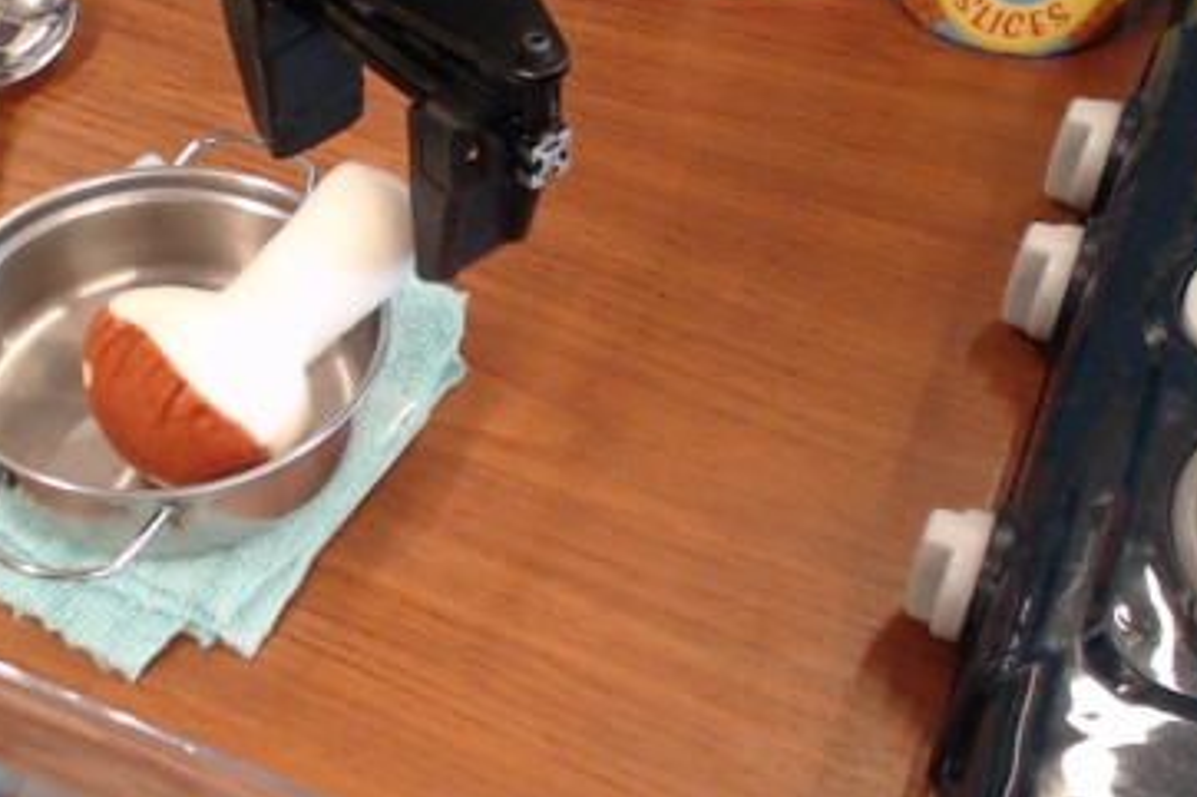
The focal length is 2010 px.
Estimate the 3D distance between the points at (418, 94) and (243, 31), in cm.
4.9
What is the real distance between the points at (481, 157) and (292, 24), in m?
0.066
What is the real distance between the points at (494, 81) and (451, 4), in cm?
1.6
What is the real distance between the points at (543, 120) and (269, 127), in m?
0.089
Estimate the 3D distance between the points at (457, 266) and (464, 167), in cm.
3.1
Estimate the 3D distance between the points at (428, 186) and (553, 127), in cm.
3.1
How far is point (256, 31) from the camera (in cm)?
42.5
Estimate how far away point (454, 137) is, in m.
0.380
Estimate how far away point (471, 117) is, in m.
0.379
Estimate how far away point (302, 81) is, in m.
0.441
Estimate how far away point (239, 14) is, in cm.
42.7
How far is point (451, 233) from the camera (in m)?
0.401
